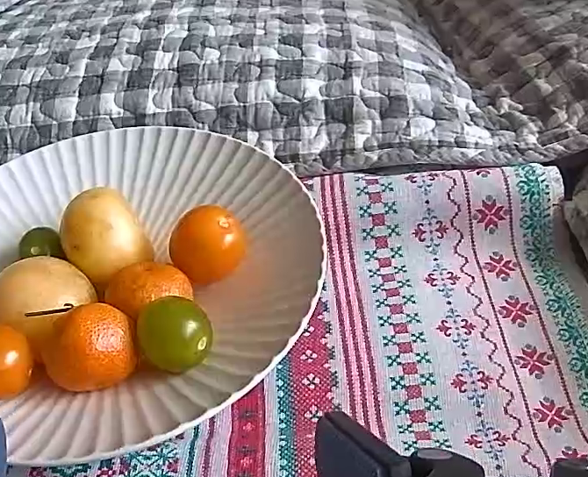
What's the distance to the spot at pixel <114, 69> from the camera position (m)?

The camera is 0.383 m from the spot at pixel <114, 69>.

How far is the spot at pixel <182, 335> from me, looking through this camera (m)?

I'd say 0.237 m.

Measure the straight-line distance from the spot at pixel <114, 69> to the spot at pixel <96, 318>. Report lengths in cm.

~20.4 cm

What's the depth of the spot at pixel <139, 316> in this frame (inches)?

The depth is 9.7 in.

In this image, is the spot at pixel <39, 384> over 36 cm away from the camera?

No.

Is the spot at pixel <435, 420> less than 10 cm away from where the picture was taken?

No.

